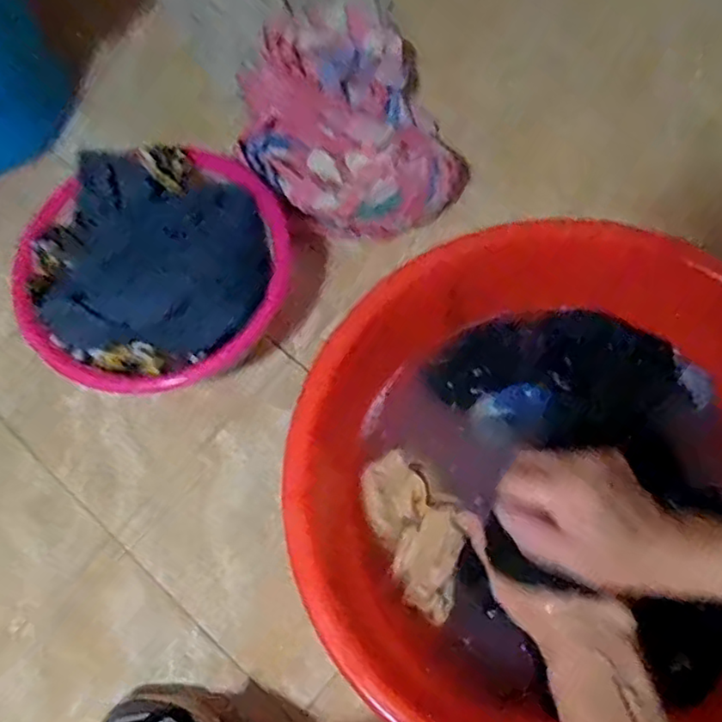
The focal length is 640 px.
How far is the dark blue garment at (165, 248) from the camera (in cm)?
73.9
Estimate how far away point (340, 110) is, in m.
0.78
